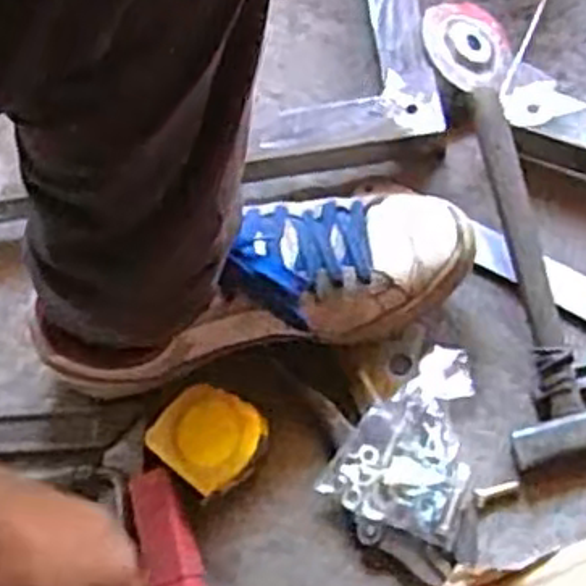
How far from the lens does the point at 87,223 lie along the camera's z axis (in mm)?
505

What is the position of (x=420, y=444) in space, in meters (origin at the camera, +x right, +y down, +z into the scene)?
(0.083, 0.097, 0.613)

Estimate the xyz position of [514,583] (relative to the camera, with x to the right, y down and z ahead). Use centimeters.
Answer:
(13.8, 18.0, 58.9)

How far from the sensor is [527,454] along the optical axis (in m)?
0.60

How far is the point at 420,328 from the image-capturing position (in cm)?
66.4

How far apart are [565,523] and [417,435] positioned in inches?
4.35

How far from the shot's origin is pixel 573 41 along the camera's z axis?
73.8 centimetres

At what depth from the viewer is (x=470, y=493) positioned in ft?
2.01

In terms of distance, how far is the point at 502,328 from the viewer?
65.9 cm

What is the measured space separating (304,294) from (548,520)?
21.2 cm

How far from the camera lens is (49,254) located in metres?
0.54

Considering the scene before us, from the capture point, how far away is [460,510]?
59.7 cm

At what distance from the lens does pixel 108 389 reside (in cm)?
65.7

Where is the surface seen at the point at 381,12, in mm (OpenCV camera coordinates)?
(69, -218, 732)

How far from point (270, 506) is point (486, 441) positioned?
0.14 m
